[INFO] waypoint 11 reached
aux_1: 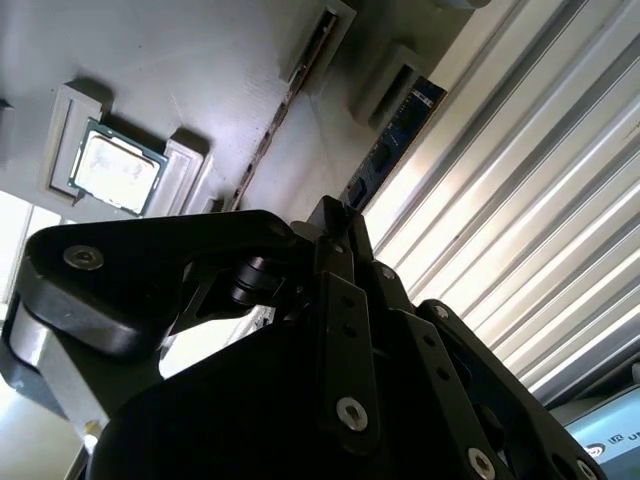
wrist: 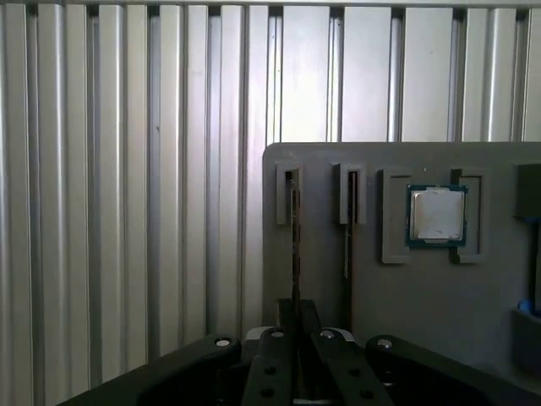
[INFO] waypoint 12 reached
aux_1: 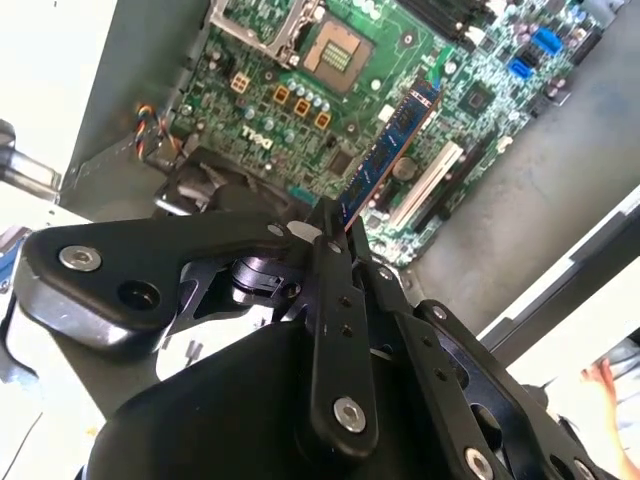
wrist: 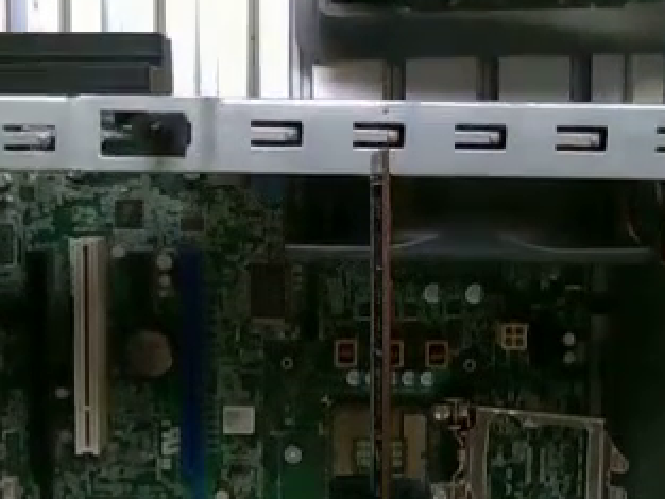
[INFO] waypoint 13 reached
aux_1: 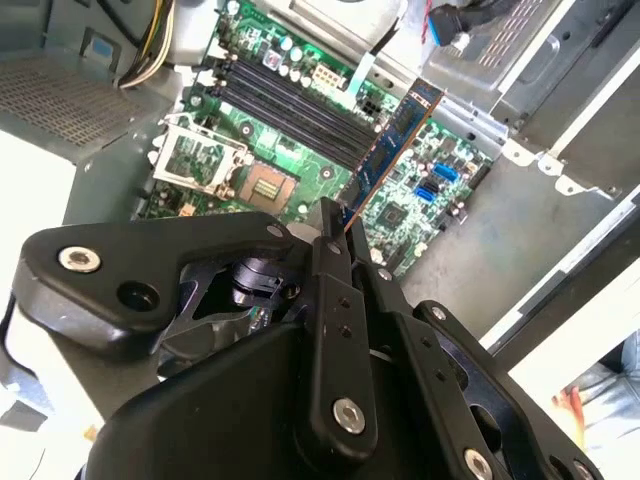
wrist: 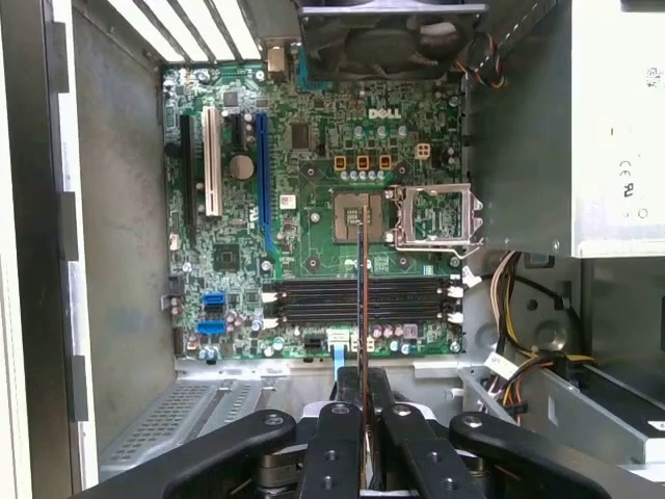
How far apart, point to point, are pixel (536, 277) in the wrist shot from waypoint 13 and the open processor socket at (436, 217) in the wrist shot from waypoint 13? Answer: 10.4 centimeters
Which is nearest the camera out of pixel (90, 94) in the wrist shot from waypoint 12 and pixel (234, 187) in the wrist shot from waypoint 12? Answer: pixel (90, 94) in the wrist shot from waypoint 12
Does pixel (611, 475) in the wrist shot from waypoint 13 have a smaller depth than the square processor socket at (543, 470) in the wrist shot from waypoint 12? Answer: yes
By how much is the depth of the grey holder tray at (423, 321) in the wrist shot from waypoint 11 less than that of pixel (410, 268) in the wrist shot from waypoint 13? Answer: 13.0 centimeters
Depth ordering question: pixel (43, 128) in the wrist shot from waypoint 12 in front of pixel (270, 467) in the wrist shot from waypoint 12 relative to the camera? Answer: yes
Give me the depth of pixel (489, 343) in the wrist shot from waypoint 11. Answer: 21.4 centimeters
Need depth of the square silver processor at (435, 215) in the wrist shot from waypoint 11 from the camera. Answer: 19.9 centimeters
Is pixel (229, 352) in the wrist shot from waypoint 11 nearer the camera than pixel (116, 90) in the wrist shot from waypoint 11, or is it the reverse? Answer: pixel (229, 352) in the wrist shot from waypoint 11
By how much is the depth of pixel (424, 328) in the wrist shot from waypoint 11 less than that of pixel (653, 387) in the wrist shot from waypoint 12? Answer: 9.0 centimeters
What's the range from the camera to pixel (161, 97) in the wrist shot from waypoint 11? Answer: 21.7 centimeters
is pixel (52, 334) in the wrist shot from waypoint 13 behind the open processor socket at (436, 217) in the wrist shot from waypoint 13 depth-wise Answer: no
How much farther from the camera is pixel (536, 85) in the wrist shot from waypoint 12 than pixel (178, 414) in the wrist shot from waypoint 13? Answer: 6.0 centimeters
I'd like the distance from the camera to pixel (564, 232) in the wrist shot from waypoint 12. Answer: 20.2 centimeters
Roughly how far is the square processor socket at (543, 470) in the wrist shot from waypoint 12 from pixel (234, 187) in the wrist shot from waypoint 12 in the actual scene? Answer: 17.3 centimeters
